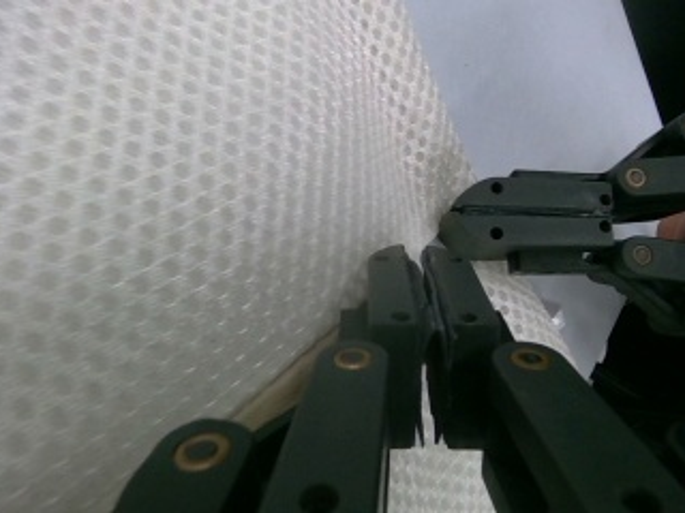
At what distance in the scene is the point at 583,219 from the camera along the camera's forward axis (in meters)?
0.120

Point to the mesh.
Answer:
(133,214)

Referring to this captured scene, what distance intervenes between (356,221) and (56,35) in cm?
6.8

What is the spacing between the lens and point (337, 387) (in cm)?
6.4

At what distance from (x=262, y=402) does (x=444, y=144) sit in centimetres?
9.2

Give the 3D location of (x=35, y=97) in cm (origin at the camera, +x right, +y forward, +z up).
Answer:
(-5.2, 8.1, 2.7)

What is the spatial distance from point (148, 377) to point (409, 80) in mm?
104

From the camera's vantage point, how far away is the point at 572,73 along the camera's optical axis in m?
0.216

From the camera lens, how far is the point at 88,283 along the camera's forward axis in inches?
3.26

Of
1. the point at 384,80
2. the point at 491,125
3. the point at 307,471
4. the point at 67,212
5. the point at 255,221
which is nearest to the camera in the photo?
the point at 307,471

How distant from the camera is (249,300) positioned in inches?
4.01

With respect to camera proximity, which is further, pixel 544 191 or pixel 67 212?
pixel 544 191

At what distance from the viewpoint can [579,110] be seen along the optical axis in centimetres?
21.6

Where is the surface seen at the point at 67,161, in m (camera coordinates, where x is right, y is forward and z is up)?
(-0.047, 0.083, 0.016)

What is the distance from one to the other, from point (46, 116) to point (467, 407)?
8.7 cm

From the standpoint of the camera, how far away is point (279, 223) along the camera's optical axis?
0.351 ft

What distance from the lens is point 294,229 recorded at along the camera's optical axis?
10.9cm

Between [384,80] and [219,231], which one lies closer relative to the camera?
[219,231]
